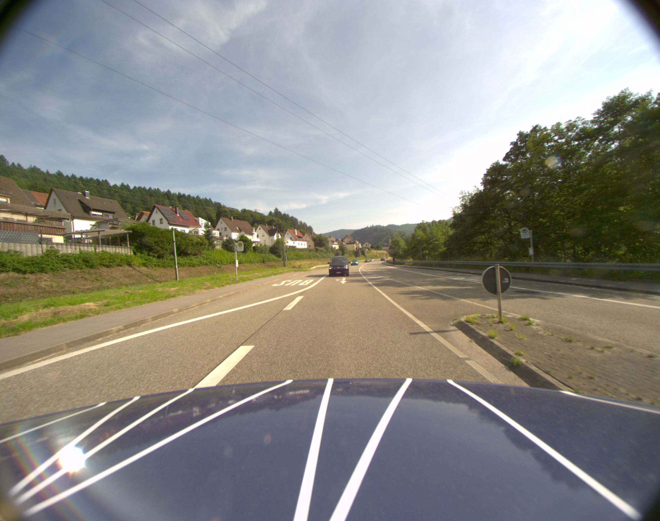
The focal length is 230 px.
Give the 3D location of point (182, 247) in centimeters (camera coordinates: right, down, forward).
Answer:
(-2504, -264, 3901)

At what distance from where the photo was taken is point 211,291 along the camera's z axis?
13.5 meters

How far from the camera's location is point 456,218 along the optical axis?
110 feet

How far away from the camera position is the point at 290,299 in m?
10.2

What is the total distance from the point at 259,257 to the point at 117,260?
35.9 metres

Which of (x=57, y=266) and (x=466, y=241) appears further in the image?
(x=466, y=241)

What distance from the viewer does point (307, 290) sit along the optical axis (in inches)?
517

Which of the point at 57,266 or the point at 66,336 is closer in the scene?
the point at 66,336

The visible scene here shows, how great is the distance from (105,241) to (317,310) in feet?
145

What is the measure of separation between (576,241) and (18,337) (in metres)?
23.9

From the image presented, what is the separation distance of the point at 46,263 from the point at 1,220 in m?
11.6

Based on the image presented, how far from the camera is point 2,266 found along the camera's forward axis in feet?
63.8

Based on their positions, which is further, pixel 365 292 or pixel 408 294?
pixel 365 292

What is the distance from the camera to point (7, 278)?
1933 cm

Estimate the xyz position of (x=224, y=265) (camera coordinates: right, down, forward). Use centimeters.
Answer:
(-2216, 55, 4819)

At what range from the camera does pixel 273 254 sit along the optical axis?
71.9 meters

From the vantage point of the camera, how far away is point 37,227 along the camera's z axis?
29.3m

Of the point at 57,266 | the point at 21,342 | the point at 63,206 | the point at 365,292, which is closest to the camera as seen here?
the point at 21,342

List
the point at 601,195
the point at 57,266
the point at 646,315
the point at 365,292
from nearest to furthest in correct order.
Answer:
the point at 646,315 < the point at 365,292 < the point at 601,195 < the point at 57,266

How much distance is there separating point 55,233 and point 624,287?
5396cm

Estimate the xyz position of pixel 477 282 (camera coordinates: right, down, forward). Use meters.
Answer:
(9.14, 1.24, 14.50)

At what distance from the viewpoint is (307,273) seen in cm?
2897

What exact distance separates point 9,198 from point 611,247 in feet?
199
